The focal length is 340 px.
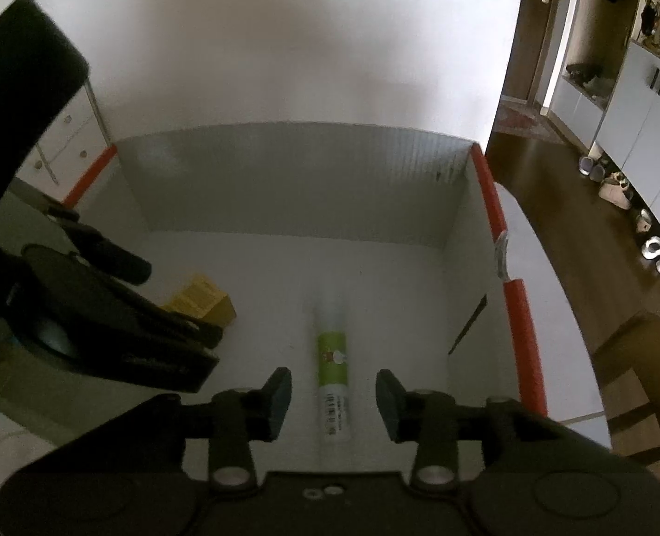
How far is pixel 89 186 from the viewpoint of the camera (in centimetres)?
20.7

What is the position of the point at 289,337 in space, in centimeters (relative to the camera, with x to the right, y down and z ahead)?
(-2.9, 4.9, 24.1)

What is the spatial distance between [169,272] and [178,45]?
2.866 ft

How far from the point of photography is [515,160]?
1764 millimetres

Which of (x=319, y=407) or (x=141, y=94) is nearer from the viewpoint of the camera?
(x=319, y=407)

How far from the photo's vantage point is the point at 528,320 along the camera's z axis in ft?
0.421

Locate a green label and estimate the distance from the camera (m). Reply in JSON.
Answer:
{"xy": [333, 369], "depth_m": 0.210}

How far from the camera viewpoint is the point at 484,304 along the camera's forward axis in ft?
0.563

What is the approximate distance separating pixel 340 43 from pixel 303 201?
788 mm

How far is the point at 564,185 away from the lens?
5.381 feet

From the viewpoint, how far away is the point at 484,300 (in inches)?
6.78

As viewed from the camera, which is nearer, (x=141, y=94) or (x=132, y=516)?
(x=132, y=516)

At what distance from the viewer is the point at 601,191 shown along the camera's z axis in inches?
61.19

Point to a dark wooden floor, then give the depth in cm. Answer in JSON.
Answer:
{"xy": [574, 188], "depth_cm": 163.3}

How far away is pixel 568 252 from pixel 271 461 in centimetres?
161.8

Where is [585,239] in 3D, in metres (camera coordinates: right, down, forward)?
(1.265, -0.169, 1.373)

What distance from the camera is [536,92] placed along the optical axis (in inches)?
86.50

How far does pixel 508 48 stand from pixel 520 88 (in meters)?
1.974

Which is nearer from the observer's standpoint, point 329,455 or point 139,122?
point 329,455
